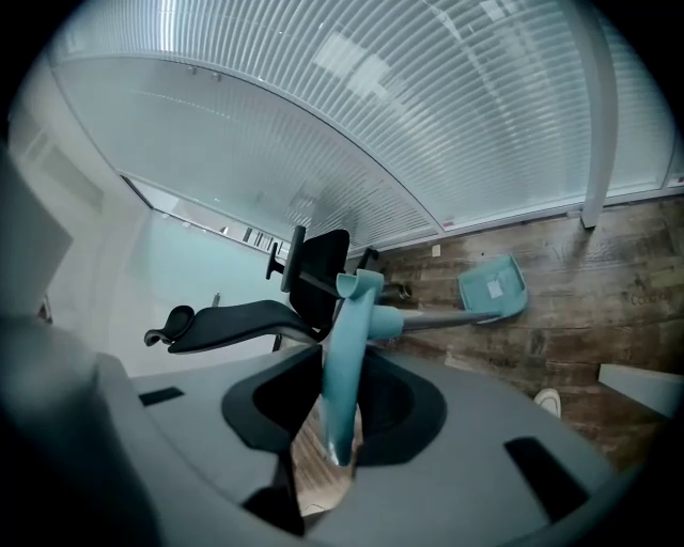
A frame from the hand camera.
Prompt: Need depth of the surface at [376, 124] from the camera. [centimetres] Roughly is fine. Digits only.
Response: 36

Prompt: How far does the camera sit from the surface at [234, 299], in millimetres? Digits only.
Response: 1758

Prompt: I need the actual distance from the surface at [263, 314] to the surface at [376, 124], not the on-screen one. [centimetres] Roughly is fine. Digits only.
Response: 83

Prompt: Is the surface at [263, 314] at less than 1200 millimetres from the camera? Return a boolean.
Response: true

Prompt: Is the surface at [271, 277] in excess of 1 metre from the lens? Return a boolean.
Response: true

